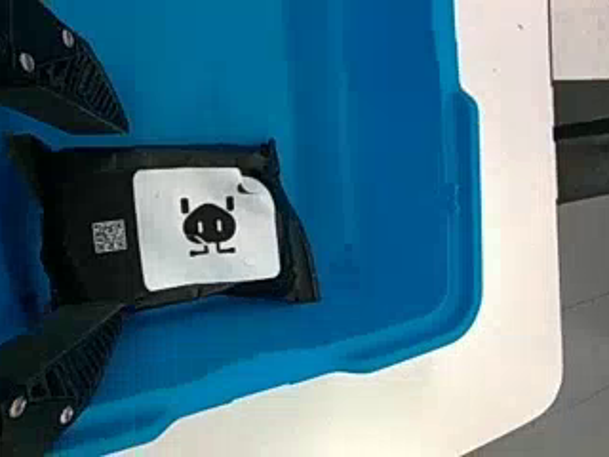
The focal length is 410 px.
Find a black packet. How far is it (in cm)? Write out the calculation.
Position in the image: (78, 176)
Edge pixels: (42, 221), (301, 227)
Span in pixels = √((301 − 42)² + (227 − 221)²) = 259 px
Actual span ≈ 12.0 cm
Depth = focal length × actual span / span in pixels = 410 × 12.0 / 259 = 19.0 cm
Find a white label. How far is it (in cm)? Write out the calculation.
Position in the image: (204, 206)
Edge pixels: (137, 231), (274, 218)
Span in pixels = √((274 − 137)² + (231 − 218)²) = 138 px
Actual span ≈ 6.4 cm
Depth = focal length × actual span / span in pixels = 410 × 6.4 / 138 = 19.0 cm
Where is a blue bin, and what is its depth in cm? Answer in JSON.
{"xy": [324, 75], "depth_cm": 24.5}
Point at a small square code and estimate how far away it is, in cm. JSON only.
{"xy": [109, 231], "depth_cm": 18.2}
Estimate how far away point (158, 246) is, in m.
0.19
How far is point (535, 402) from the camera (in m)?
0.35
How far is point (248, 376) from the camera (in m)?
0.17
